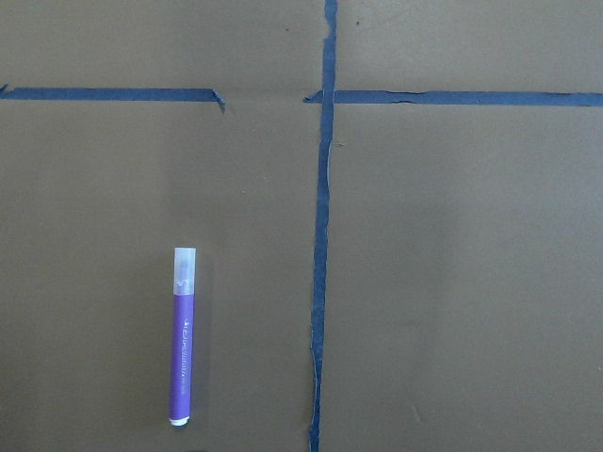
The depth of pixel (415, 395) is 32 centimeters.
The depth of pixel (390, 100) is 33 centimeters.
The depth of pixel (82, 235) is 35 centimeters.
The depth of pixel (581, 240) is 32 centimeters.
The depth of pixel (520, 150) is 32 centimeters.
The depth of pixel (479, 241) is 32 centimeters.
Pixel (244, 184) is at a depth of 34 centimeters.
